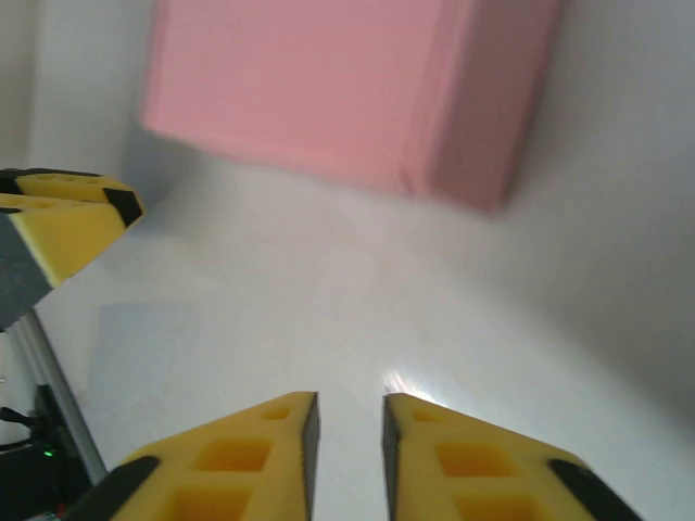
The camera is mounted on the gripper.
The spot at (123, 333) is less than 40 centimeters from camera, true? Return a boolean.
True
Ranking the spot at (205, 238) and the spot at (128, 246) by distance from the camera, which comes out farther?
The spot at (128, 246) is further away.
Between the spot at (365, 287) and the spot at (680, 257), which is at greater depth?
The spot at (365, 287) lies farther out.
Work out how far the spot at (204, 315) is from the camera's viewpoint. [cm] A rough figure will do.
It's about 23 centimeters away.
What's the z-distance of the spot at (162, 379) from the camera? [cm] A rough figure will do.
It's roughly 27 centimeters from the lens.
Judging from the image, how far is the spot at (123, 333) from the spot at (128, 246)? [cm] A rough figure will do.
7 centimeters or so.
